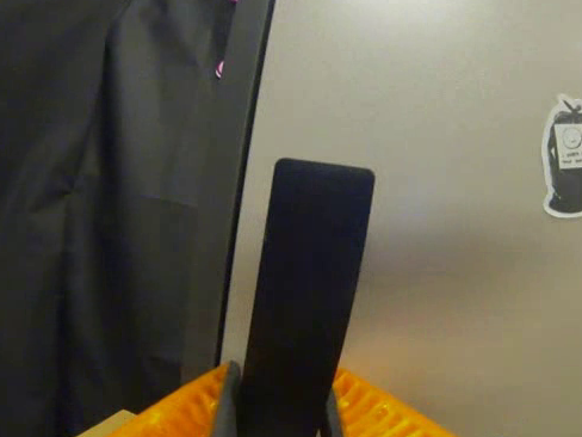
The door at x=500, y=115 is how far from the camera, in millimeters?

129 millimeters

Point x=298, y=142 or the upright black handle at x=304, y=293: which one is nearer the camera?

The upright black handle at x=304, y=293

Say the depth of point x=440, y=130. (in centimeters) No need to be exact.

14 centimeters

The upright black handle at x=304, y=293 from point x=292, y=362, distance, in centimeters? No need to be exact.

3 centimeters

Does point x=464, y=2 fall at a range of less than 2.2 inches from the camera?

No

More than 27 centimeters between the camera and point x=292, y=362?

No

